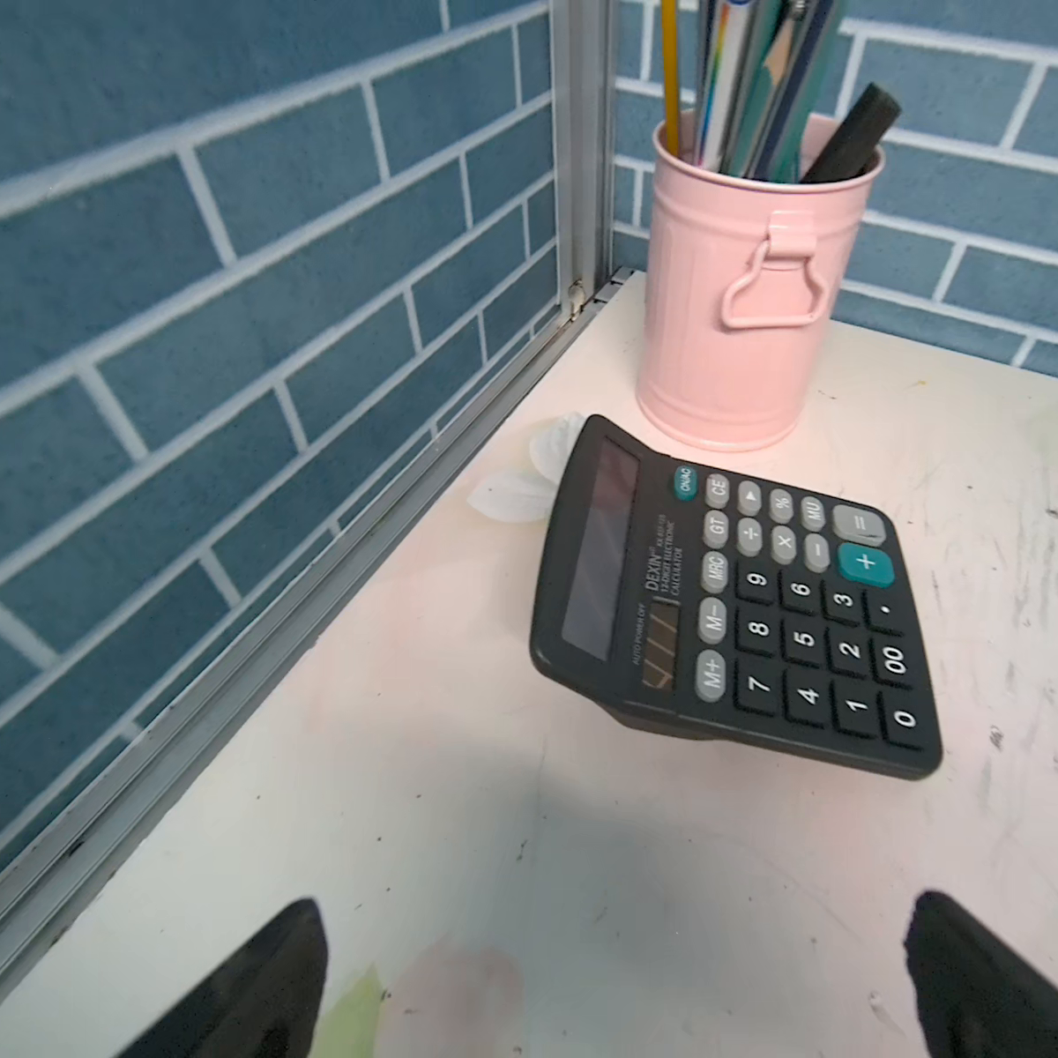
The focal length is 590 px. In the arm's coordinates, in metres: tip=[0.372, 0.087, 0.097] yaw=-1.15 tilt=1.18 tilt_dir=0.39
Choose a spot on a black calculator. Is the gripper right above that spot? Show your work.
Black calculator: at (743, 604)
Going straight down, the gripper lands at: (596, 989)
Offset right in the picture ≈ 0.051 m
Offset up in the picture ≈ 0.106 m
Picture right, in the arm's axes = (cos(yaw), sin(yaw)) = (cos(-1.15), sin(-1.15)) = (0.408, -0.913)
Picture up, in the arm's axes = (-sin(yaw), cos(yaw)) = (0.913, 0.408)
Move = offset right * picture right + offset up * picture up = 0.051 * (0.408, -0.913) + 0.106 * (0.913, 0.408) = (0.118, -0.003) m
Target = tip + move = (0.372, 0.087) + (0.118, -0.003) = (0.490, 0.084) m
Distance to move = sqrt(0.118^2 + (-0.003)^2) = 0.118 m
Lined up (within 0.02 m)? 0.118 >= 0.02, so no
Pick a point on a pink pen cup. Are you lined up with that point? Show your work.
Pink pen cup: at (750, 293)
Going straight down, the gripper lands at: (596, 989)
Offset right in the picture ≈ 0.057 m
Offset up in the picture ≈ 0.216 m
Picture right, in the arm's axes = (cos(yaw), sin(yaw)) = (cos(-1.15), sin(-1.15)) = (0.408, -0.913)
Picture up, in the arm's axes = (-sin(yaw), cos(yaw)) = (0.913, 0.408)
Move = offset right * picture right + offset up * picture up = 0.057 * (0.408, -0.913) + 0.216 * (0.913, 0.408) = (0.220, 0.036) m
Target = tip + move = (0.372, 0.087) + (0.220, 0.036) = (0.592, 0.123) m
Distance to move = sqrt(0.220^2 + 0.036^2) = 0.223 m
Lined up (within 0.02 m)? 0.223 >= 0.02, so no
